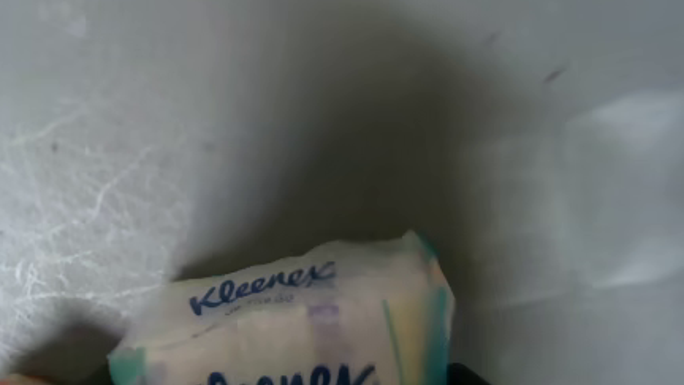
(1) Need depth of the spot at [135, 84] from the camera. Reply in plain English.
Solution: It's roughly 0.087 m from the lens.
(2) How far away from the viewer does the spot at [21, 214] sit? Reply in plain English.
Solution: Roughly 0.093 m.
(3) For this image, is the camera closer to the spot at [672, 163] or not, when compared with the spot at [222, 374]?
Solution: no
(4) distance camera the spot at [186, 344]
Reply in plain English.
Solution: The depth is 0.071 m.
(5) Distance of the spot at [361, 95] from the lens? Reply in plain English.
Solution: I'd estimate 0.089 m.
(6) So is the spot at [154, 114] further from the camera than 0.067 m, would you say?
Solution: yes
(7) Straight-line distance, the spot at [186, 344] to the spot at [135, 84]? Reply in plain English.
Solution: 0.046 m
